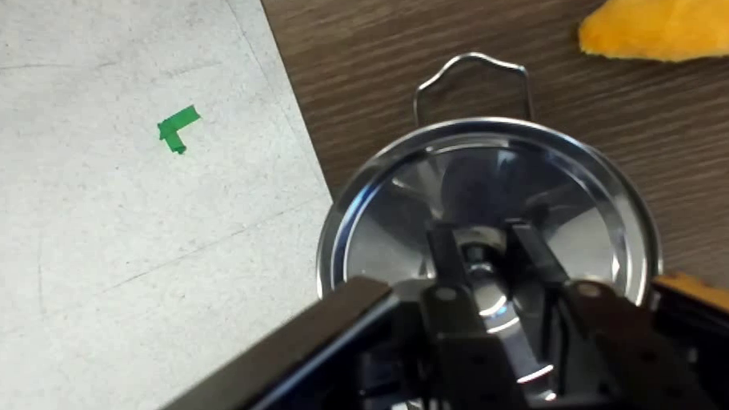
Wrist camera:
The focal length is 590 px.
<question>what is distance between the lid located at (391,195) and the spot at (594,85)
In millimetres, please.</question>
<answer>78 millimeters</answer>
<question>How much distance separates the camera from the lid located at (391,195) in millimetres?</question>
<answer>185 millimeters</answer>
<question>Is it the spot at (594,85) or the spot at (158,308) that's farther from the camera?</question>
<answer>the spot at (158,308)</answer>
